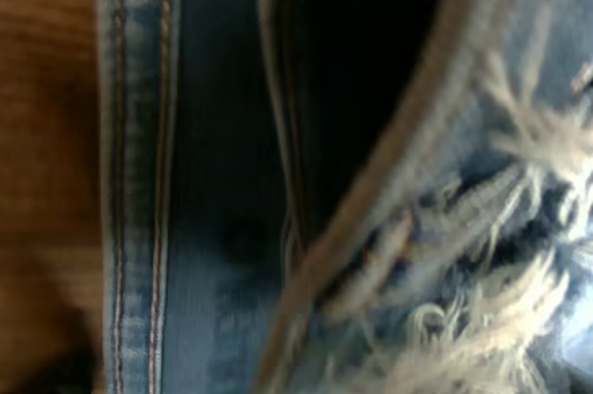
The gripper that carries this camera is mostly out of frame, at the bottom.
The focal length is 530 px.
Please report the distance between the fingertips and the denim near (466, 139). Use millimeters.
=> 55 millimetres
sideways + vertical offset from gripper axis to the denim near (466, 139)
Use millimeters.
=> right by 32 millimetres, up by 36 millimetres
